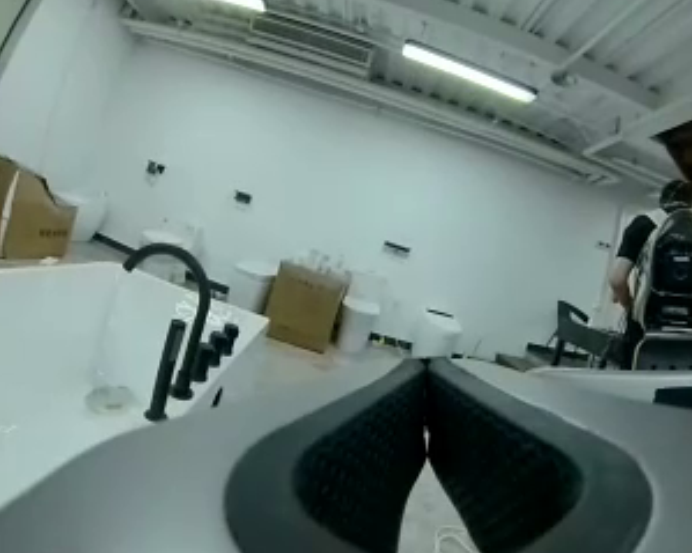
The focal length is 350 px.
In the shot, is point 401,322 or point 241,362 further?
point 401,322

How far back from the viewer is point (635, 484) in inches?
2.67

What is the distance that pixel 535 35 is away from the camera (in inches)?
76.87

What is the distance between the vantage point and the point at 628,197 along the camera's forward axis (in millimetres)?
3608

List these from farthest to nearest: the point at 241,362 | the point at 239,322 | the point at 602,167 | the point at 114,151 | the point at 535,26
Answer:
the point at 114,151
the point at 602,167
the point at 535,26
the point at 239,322
the point at 241,362

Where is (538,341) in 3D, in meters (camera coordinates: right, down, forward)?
(2.247, 0.876, 3.881)

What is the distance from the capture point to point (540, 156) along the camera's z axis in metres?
3.309

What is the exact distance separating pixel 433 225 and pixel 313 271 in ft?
5.080

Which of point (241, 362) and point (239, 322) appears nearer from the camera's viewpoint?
point (241, 362)

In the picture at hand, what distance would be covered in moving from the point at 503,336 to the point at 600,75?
2.997 meters

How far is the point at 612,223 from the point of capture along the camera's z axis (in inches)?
144.73

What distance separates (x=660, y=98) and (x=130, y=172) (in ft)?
18.362

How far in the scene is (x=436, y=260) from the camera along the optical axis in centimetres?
383.1

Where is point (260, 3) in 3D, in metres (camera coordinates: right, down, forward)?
(-0.820, -2.176, 2.348)

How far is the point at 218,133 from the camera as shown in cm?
379.5

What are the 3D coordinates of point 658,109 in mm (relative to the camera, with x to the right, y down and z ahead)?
(2511, -1236, 1896)

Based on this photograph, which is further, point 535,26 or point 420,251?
point 420,251

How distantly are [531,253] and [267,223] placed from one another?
120.41 inches

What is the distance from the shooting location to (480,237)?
377.6 centimetres

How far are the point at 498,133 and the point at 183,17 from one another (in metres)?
4.014

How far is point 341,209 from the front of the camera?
12.548 ft

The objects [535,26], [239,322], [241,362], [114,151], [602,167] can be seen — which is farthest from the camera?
[114,151]

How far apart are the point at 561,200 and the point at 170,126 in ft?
15.859
